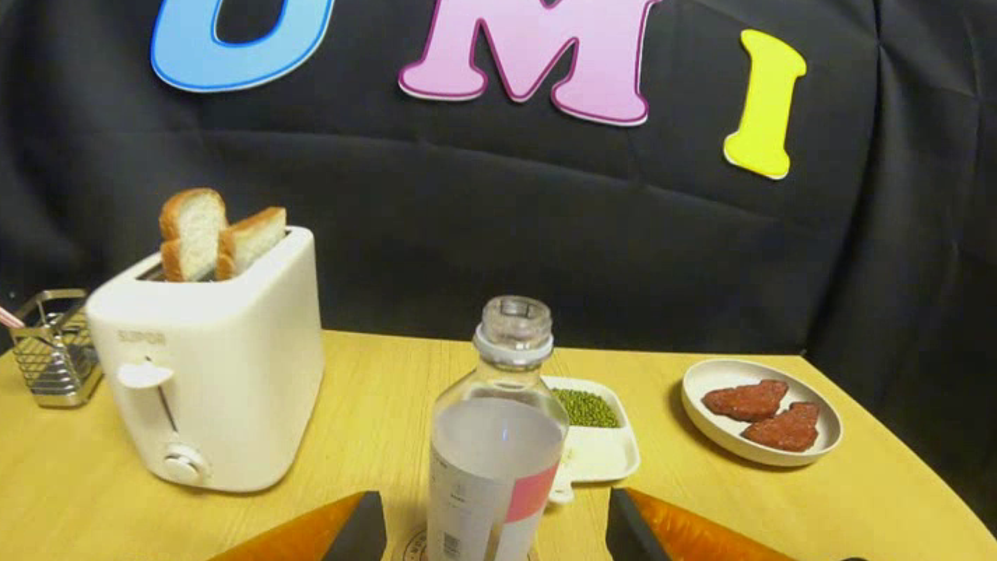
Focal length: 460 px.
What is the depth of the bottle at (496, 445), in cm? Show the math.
Real span ~ 5.4 cm
Edges: (429, 441), (564, 450)
Apparent span = sqrt((564 - 429)**2 + (450 - 441)**2) = 135 px
Depth = focal length * real span / apparent span = 460 * 5.4 / 135 = 18.4 cm
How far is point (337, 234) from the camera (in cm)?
57.1
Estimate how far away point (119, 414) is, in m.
0.287
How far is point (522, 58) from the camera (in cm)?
52.2
